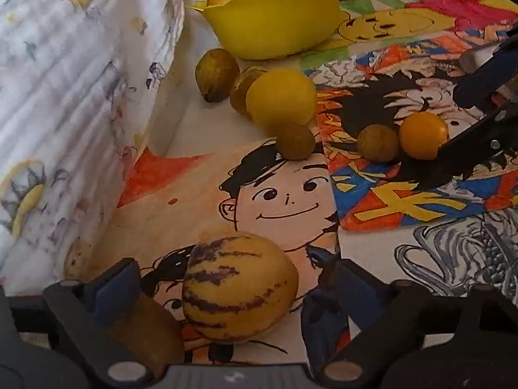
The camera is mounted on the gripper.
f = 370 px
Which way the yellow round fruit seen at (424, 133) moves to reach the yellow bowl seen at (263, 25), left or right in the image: left.
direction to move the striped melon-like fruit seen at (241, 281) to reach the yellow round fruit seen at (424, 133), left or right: right
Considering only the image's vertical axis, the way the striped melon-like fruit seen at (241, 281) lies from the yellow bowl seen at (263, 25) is down.
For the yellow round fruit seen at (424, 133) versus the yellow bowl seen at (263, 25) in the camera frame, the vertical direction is down.
